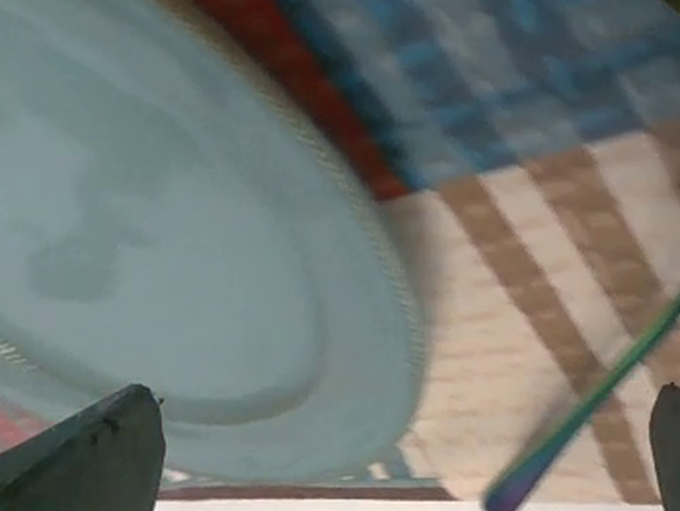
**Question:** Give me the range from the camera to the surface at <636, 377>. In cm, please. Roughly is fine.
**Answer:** 20 centimeters

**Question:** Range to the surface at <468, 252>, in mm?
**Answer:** 193 millimeters

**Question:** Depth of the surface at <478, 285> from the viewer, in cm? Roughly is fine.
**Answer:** 20 centimeters

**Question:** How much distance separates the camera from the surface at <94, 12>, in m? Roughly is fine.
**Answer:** 0.16 meters

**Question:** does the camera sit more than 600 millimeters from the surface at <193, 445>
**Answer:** Nope

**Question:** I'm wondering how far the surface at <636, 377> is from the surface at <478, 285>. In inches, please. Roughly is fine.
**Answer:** 2 inches

